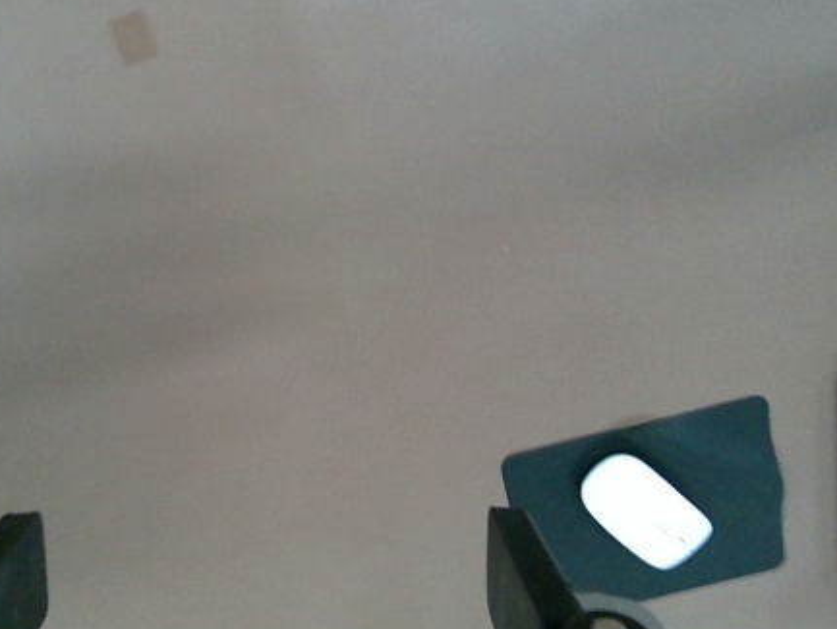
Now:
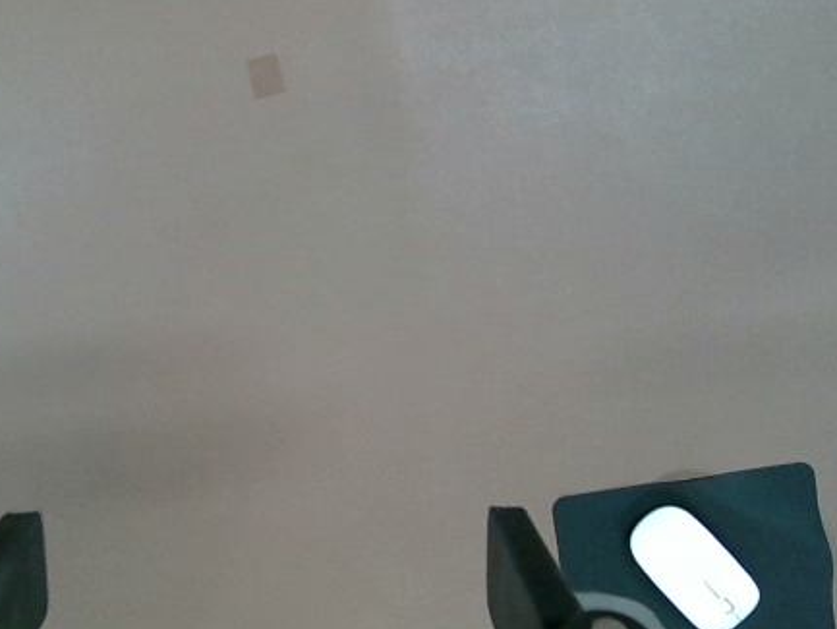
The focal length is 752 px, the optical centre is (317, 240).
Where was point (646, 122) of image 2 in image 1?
[585, 50]
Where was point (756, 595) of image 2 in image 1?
[708, 528]
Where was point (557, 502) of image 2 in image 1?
[506, 459]
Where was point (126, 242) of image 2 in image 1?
[5, 246]
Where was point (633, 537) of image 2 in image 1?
[583, 487]
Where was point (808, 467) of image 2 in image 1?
[762, 399]
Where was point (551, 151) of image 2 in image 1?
[478, 95]
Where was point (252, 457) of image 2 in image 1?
[182, 452]
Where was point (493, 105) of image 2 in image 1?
[407, 47]
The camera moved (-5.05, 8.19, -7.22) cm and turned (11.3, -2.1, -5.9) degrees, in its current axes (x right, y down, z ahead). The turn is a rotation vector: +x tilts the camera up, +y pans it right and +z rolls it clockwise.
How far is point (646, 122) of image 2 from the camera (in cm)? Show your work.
Match in image 1: (585, 50)
Lens distortion: small
Corrected for the turn = (585, 50) rotated by (-11.3, 2.1, 5.9) degrees = (619, 230)
Shift in y = 230 - 122 = 108 px
Pixels from centre = 230 - 240 = -10 px
Depth = (focal length * move down - pixels from centre * move ahead) / shift = (752 * 8.19 - (-10) * (-7.22)) / 108 = (6158.88 - 72.2) / 108 = 6086.68 / 108 = 56.4 cm
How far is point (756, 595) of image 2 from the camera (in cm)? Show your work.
Match in image 1: (708, 528)
Lens distortion: small
Corrected for the turn = (708, 528) rotated by (-11.3, 2.1, 5.9) degrees = (746, 771)
Shift in y = 771 - 595 = 176 px
Pixels from centre = 771 - 240 = 531 px
Depth = (focal length * move down - pixels from centre * move ahead) / shift = (752 * 8.19 - 531 * (-7.22)) / 176 = (6158.88 - (-3833.82)) / 176 = 9992.7 / 176 = 56.8 cm
